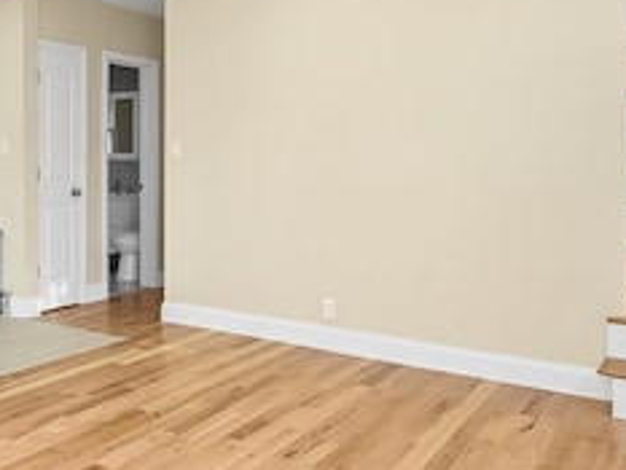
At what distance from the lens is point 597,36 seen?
390cm

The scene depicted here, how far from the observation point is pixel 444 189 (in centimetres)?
429

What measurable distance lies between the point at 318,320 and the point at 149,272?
2.50m

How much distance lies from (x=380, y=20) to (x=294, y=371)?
223 centimetres

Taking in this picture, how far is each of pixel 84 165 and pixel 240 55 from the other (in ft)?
5.94

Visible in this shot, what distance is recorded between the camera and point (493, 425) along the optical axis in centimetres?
356

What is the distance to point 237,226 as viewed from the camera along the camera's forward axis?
490cm

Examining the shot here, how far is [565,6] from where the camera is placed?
3.95 meters

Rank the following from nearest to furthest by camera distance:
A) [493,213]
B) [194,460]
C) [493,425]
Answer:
[194,460]
[493,425]
[493,213]

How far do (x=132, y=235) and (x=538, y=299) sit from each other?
3894 mm

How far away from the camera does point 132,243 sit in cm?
650

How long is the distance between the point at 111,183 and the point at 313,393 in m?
3.81

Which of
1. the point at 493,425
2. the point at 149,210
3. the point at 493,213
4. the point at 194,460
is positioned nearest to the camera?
the point at 194,460

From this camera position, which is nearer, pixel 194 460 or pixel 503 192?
pixel 194 460

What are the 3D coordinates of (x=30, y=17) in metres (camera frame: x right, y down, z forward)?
(-2.22, -1.72, 4.79)

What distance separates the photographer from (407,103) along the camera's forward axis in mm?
4325

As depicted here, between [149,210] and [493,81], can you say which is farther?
[149,210]

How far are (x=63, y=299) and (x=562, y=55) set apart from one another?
4008mm

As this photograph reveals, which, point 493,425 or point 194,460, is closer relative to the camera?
point 194,460

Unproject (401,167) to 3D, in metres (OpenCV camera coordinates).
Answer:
(0.48, -0.44, 4.38)

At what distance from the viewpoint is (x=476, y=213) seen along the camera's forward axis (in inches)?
167

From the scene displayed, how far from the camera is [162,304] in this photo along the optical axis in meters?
5.45

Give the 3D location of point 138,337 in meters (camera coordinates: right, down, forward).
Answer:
(-1.26, 0.71, 4.66)
